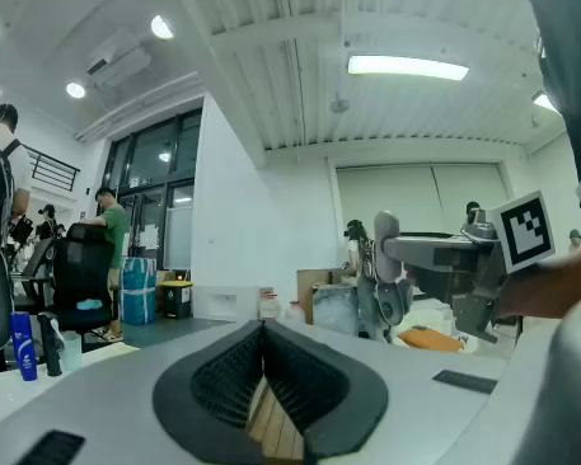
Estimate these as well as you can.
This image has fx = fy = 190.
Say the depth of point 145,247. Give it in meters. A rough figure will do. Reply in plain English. From the viewpoint of this photo, point 145,247 is 3.20 m away.
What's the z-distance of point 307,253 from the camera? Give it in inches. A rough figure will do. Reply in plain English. From where the picture was taken, point 307,253 is about 104 in away.
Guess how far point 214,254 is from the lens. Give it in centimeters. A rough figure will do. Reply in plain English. The z-distance from the camera to point 214,254 is 275 cm.
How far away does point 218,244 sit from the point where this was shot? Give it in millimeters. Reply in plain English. From the lens, point 218,244 is about 2770 mm away.
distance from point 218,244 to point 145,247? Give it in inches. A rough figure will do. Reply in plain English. The Euclidean distance from point 218,244 to point 145,247 measures 73 in.
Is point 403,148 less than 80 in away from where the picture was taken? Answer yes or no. no
